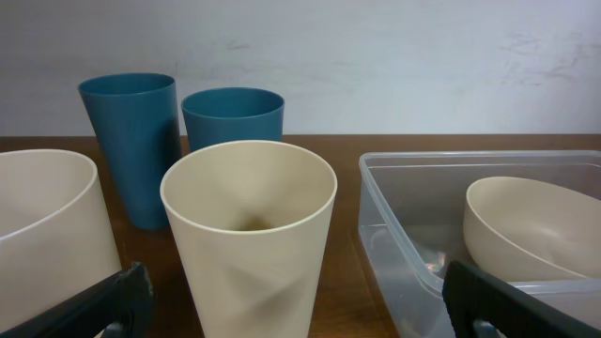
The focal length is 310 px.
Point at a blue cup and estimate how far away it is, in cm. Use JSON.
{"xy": [130, 101], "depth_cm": 27.9}
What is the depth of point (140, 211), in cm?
35.5
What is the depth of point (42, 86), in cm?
54.8
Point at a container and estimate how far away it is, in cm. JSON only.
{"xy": [416, 183], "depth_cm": 35.9}
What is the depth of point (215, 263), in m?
0.14
